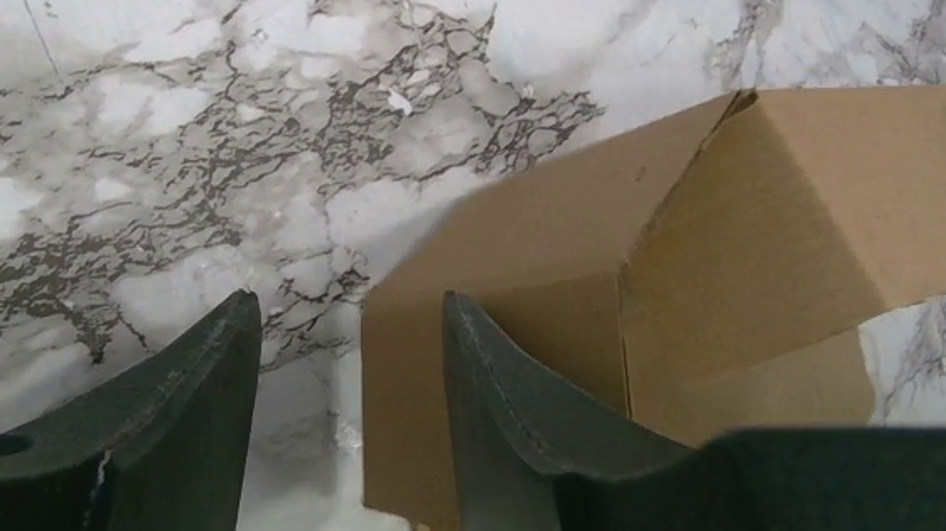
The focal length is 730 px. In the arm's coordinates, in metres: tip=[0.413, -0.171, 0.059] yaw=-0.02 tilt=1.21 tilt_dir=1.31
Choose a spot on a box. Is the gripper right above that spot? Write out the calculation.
Box: pixel (683, 258)
Spot straight below the gripper: (267, 329)
Gap right in the image ≈ 0.061 m
Gap up in the image ≈ 0.009 m
Image right, in the arm's axes = (cos(yaw), sin(yaw)) = (cos(-0.02), sin(-0.02)) = (1.000, -0.020)
Image up, in the arm's axes = (-sin(yaw), cos(yaw)) = (0.020, 1.000)
Move = gap right × image right + gap up × image up = 0.061 × (1.000, -0.020) + 0.009 × (0.020, 1.000) = (0.061, 0.008) m
Target = tip + move = (0.413, -0.171) + (0.061, 0.008) = (0.474, -0.163) m
Length of the move = √(0.061² + 0.008²) = 0.062 m
Lined up (within 0.02 m)? 0.062 ≥ 0.02, so no
